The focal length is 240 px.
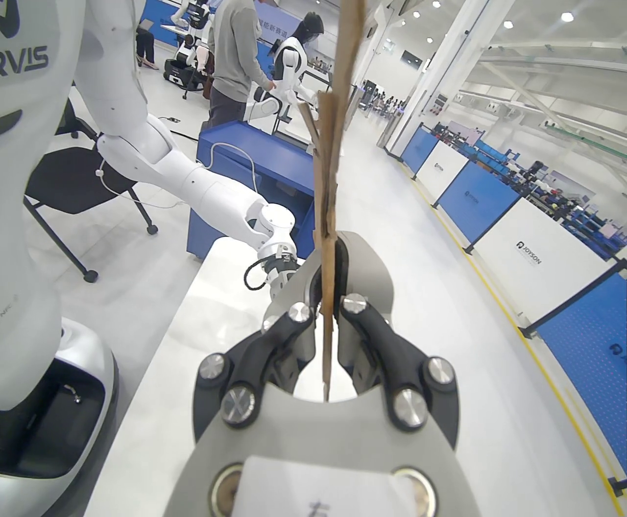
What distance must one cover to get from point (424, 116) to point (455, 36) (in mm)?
1402

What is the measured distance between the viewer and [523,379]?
2.026 m

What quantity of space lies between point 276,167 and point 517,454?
7.682 feet

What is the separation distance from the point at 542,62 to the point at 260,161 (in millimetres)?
6057

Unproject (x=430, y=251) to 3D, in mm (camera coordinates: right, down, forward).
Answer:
(1489, 71, 3195)

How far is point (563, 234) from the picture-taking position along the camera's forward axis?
2546 mm

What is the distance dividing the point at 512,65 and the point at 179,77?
21.658 feet

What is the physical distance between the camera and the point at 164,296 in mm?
1247

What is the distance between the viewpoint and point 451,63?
13.967 feet

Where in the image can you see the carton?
(330, 205)

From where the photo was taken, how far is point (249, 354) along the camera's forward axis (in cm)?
7.1

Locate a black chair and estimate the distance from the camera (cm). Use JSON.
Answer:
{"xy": [73, 187], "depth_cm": 100.4}

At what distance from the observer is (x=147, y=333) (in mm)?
1083

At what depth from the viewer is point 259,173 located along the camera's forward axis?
3.744ft

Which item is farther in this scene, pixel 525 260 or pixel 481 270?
pixel 481 270

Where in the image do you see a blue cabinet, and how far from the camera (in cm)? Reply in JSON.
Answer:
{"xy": [277, 162], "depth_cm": 119.9}

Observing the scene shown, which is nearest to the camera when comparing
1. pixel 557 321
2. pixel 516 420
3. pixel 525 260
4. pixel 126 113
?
pixel 126 113

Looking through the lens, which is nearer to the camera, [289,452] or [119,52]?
[289,452]

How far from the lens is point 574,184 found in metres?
3.328

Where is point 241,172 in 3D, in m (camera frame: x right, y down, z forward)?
(-0.365, -0.337, 1.058)
